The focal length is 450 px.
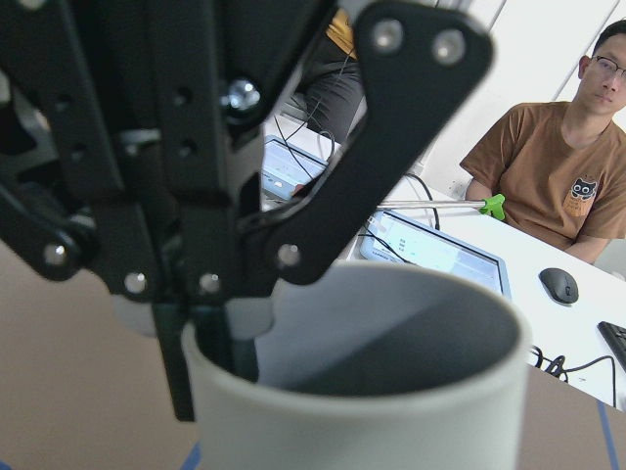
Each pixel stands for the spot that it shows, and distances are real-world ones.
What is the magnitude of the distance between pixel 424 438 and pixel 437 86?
0.219ft

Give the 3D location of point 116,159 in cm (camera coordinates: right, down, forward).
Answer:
(-4.5, -1.7, 10.3)

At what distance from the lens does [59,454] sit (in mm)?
319

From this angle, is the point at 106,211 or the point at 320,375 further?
the point at 320,375

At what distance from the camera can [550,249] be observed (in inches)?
47.10

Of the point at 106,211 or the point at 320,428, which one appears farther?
the point at 106,211

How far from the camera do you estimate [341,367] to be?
6.28 inches

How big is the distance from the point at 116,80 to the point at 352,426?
0.086m

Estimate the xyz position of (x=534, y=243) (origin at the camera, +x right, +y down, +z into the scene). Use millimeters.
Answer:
(579, 26, 1189)

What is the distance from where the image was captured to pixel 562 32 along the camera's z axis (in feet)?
6.564

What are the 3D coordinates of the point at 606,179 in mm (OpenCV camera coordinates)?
(885, -163, 1364)

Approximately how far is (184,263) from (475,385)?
0.071 m

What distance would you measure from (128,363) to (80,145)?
34.2cm

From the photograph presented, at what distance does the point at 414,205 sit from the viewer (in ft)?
3.376

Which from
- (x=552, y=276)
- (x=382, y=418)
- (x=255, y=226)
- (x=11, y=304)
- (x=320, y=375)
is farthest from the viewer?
(x=552, y=276)

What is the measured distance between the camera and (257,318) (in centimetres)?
11.5

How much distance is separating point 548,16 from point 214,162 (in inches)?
93.32

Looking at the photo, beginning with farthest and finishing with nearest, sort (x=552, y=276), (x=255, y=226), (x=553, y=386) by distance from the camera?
(x=552, y=276) → (x=553, y=386) → (x=255, y=226)

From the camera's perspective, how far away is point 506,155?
4.819 ft

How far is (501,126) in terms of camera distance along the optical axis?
4.869 ft

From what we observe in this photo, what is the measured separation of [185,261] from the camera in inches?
4.30

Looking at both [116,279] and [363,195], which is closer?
[363,195]

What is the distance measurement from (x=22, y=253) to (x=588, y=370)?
0.924 m
